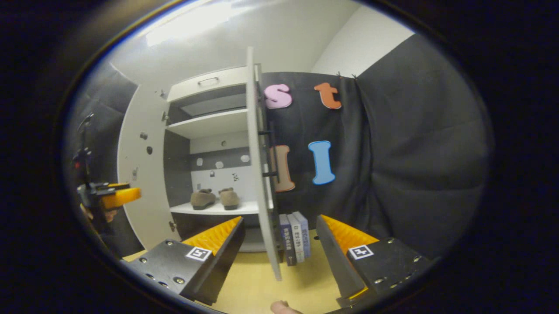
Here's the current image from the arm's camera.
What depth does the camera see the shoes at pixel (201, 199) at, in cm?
The shoes at pixel (201, 199) lies at roughly 49.2 cm from the camera.
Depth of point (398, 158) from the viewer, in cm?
Looking through the camera, point (398, 158) is about 64.6 cm away.
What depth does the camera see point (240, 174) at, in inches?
From the lens, point (240, 174) is about 30.3 in away.
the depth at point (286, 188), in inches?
The estimated depth of point (286, 188) from the camera is 33.2 in.
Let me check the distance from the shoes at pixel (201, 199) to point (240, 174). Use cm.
Measured point to point, the shoes at pixel (201, 199) and point (240, 174) are 30.8 cm apart.
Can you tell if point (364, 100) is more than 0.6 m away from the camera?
yes
